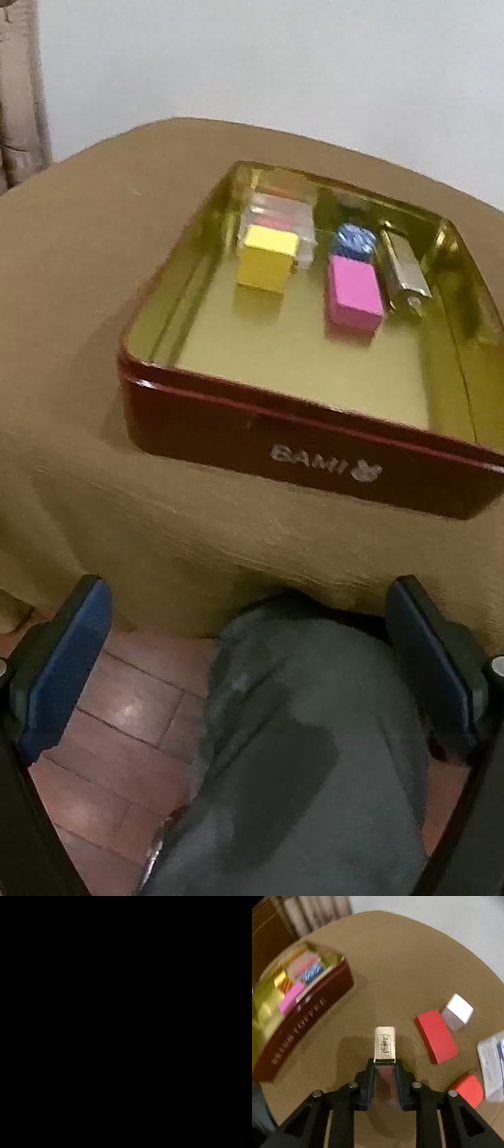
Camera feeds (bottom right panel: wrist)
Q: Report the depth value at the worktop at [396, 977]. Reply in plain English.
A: The worktop at [396, 977] sits about 15.6cm away.
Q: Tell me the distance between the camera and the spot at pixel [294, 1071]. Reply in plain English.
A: 12.0cm, roughly.
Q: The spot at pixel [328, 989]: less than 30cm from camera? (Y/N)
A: Y
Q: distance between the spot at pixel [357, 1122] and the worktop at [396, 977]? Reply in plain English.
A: Straight line: 18.7cm.
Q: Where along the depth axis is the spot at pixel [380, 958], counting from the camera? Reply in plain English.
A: It's roughly 17.2cm from the lens.
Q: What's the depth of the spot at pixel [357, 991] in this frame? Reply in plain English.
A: Looks like 15.2cm.
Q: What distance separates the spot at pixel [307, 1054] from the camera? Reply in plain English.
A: The camera is 12.8cm from the spot at pixel [307, 1054].
